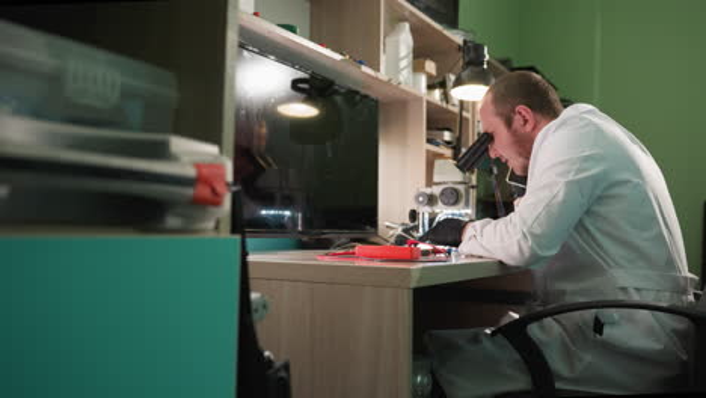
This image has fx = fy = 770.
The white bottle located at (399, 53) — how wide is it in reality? Somewhere near 103 mm.
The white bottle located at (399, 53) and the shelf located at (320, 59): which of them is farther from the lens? The white bottle is farther.
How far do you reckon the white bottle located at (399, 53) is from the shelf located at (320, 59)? Around 524 mm.
